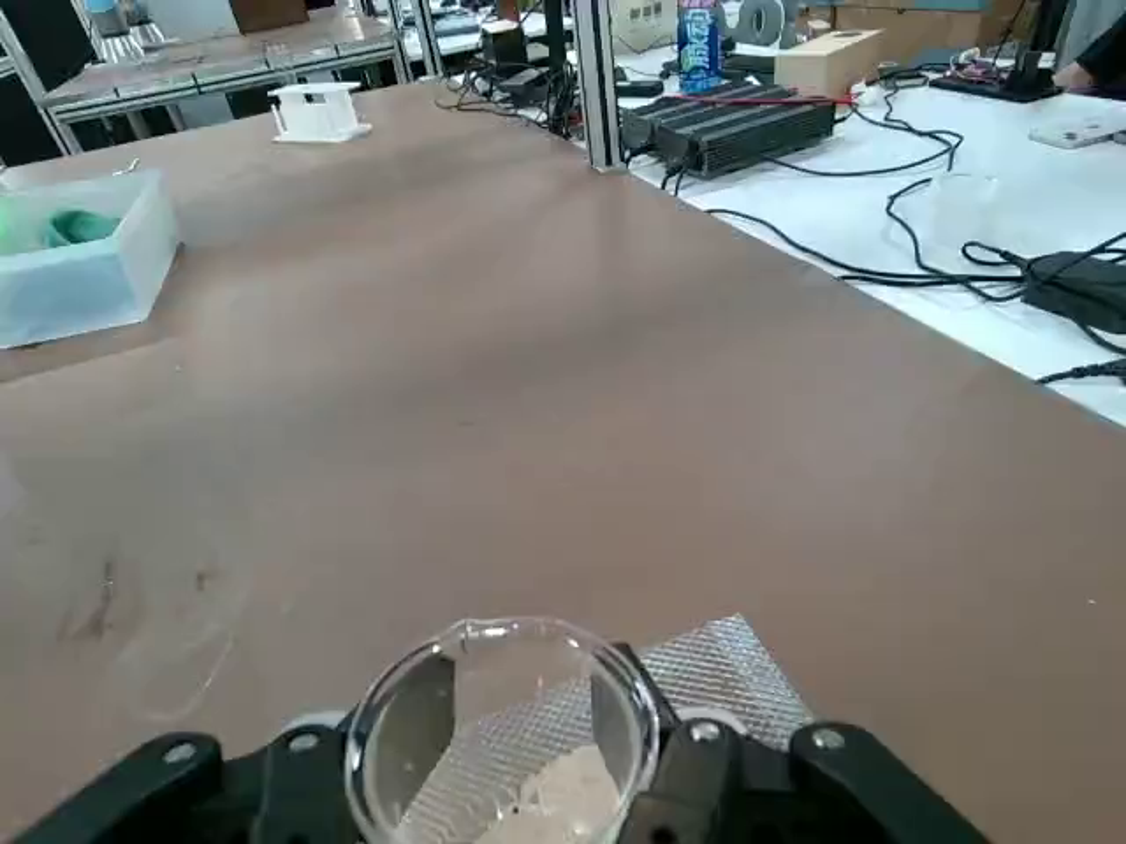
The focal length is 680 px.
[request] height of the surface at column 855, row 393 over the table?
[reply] 0.0 centimetres.
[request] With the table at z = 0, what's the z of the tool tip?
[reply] 17.2 centimetres.
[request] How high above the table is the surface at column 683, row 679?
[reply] 12.8 centimetres.
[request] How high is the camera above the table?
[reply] 30.6 centimetres.
